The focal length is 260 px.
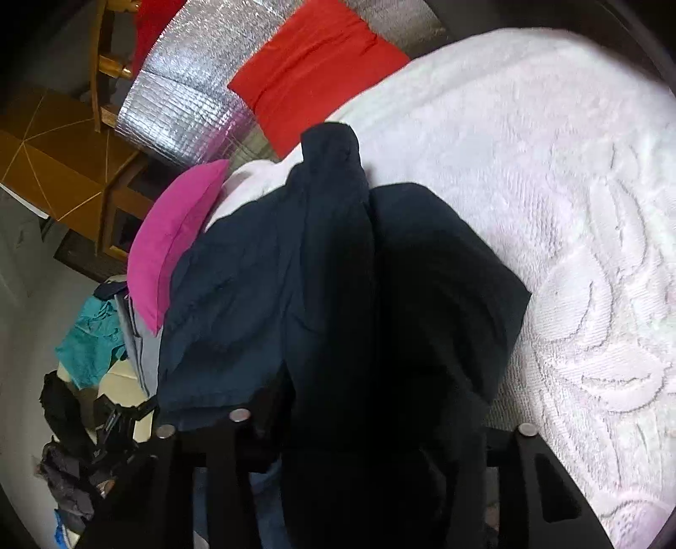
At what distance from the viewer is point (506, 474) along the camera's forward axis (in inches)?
2.03

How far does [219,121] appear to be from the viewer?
65.4cm

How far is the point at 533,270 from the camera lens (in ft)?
0.322

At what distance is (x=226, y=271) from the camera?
0.650 feet

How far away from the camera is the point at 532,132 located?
0.350ft

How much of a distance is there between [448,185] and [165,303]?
56.4 centimetres

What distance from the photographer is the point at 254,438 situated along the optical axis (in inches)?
2.74

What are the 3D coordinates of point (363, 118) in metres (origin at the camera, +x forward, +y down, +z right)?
(0.274, -0.227, 0.028)

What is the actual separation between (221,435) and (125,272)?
4.146ft

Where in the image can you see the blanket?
(570, 190)

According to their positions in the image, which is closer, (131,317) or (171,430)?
(171,430)

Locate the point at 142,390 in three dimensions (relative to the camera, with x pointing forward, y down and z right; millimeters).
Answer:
(590, 298, -624)

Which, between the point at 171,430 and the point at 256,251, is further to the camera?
the point at 256,251

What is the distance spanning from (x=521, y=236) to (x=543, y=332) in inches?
1.99

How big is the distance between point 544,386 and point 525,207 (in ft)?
0.292

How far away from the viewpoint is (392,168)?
0.194 meters

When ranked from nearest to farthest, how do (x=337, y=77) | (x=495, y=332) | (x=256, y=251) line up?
1. (x=495, y=332)
2. (x=256, y=251)
3. (x=337, y=77)

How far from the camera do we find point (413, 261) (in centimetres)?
11.2
